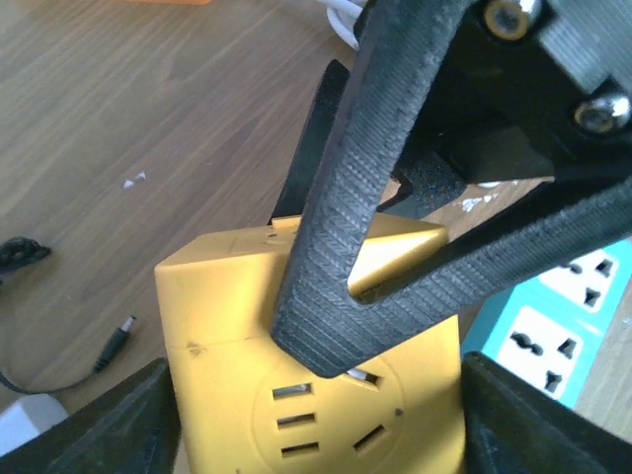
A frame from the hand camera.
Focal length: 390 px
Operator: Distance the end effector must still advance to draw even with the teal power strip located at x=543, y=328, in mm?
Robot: 84 mm forward.
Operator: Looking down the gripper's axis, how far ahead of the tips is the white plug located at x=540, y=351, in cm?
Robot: Approximately 7.8 cm.
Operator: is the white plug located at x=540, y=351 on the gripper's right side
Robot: yes
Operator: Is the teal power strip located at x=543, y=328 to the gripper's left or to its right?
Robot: My answer: right.
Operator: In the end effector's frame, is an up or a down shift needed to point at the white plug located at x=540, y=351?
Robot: Go down.
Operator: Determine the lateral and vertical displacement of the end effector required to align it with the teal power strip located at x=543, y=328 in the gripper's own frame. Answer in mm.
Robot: Move 114 mm right and 51 mm down.
